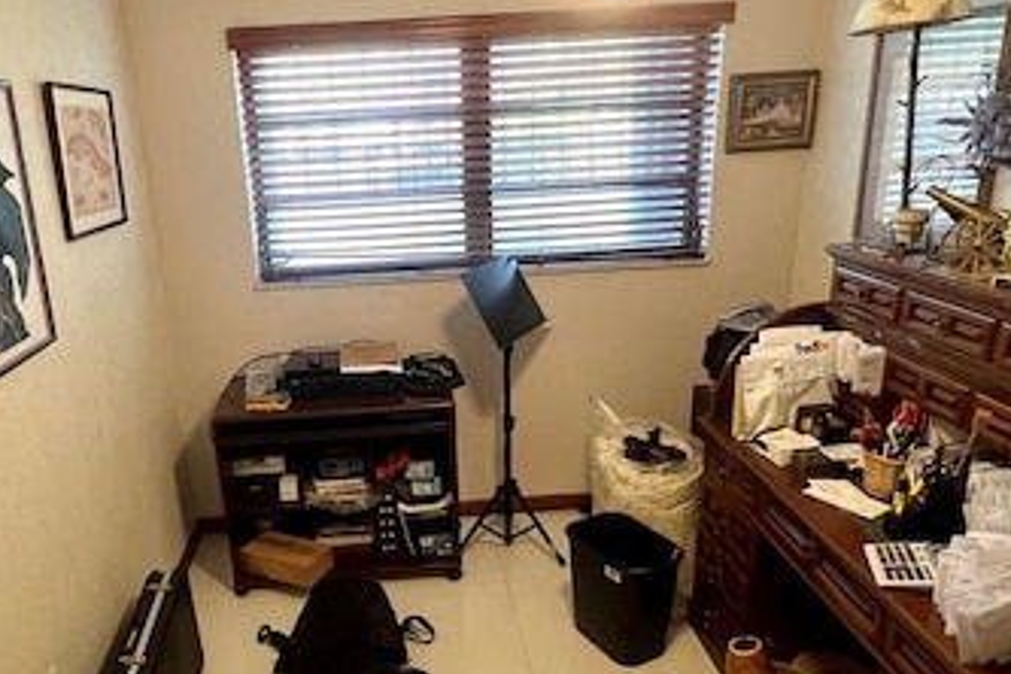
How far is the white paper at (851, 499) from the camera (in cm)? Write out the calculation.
Endpoints: (807, 479), (886, 512)
Real size ≈ 20.5 cm
Size in pixels = √((886 - 807)² + (512 - 479)²) = 86 px
Focal length ≈ 760 px
Depth = focal length × real size / size in pixels = 760 × 20.5 / 86 = 181.2 cm
